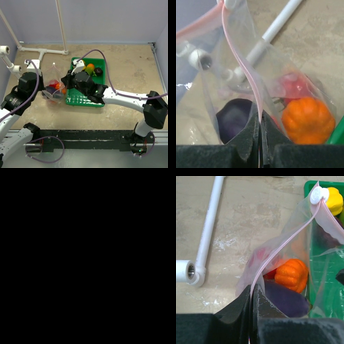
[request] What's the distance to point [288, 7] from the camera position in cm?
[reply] approximately 46.5 cm
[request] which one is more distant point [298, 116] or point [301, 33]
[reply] point [301, 33]
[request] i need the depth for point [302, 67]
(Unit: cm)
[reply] approximately 40.8 cm
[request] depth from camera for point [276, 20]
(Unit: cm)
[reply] approximately 46.4 cm
